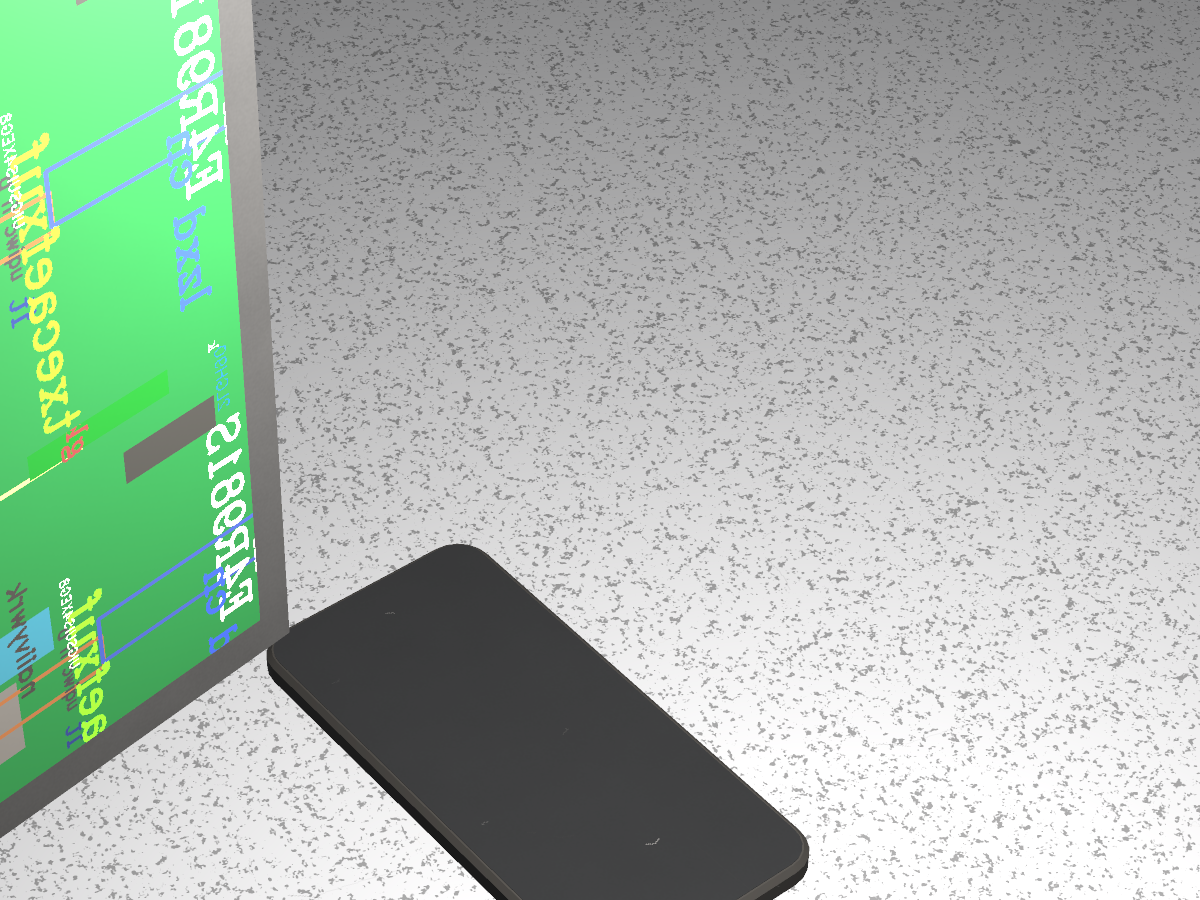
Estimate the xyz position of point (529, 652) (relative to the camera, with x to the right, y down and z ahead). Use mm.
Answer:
(-20, 56, 870)

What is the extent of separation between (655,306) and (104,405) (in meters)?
0.388

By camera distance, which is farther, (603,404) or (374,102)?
(374,102)

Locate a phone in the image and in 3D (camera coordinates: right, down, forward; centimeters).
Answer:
(527, 744), at (-2.0, 8.0, 84.4)

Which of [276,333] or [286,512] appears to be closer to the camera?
[286,512]

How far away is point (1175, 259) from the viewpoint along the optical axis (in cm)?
102.3

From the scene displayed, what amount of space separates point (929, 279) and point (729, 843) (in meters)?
0.259

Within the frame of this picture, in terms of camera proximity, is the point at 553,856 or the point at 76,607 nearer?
the point at 76,607

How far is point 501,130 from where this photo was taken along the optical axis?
1067mm

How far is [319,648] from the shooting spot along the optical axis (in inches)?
34.23

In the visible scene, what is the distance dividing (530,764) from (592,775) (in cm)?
1.7

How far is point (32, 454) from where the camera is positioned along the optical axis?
0.620 m

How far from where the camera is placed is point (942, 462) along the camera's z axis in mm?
946

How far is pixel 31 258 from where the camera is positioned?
1.944ft

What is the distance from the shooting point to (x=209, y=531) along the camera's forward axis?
0.679 meters

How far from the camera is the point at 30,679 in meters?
0.655

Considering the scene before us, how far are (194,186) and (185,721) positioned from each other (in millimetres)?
273

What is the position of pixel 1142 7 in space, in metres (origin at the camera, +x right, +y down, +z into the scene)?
(0.197, -0.160, 1.132)
